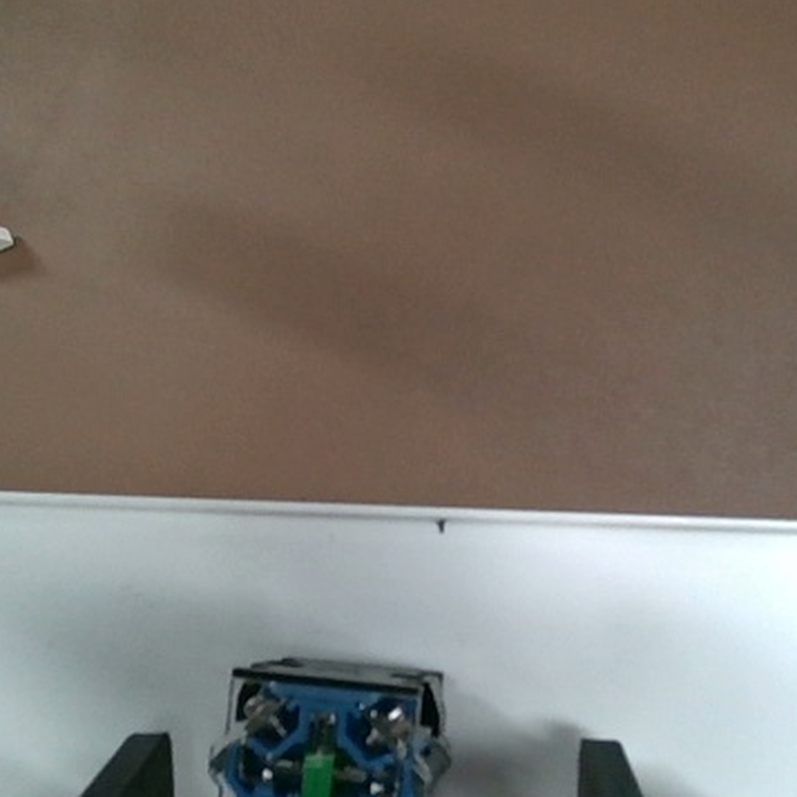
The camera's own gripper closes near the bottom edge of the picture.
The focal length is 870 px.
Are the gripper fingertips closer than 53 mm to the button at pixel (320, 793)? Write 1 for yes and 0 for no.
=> 1
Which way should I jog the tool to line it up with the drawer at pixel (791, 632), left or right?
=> right
